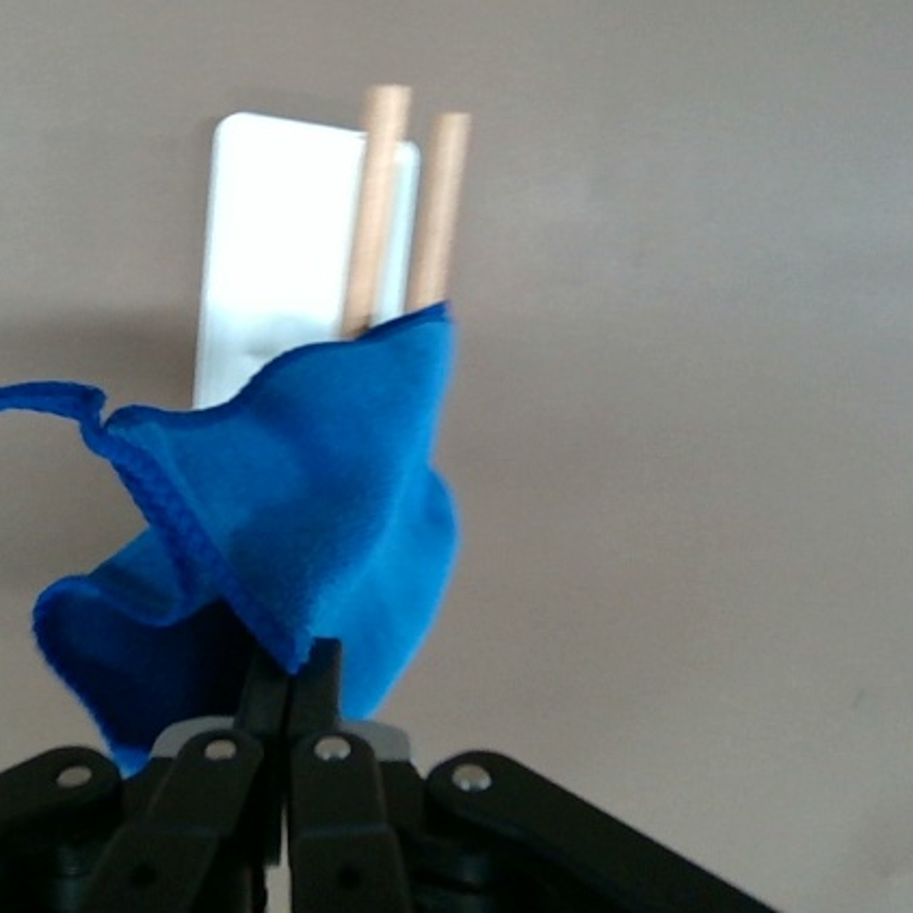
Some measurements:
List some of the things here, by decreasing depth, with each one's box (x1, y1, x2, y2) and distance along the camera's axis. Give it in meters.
white rectangular object: [195, 113, 420, 409], 0.429 m
wooden stick: [342, 84, 411, 338], 0.310 m

